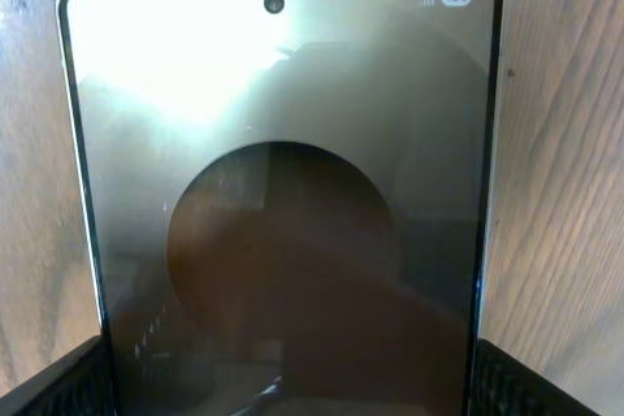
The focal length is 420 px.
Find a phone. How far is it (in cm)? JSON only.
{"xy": [284, 100], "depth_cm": 7.7}
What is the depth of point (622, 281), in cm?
32.1
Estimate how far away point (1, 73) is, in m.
0.13
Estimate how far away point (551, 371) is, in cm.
34.5
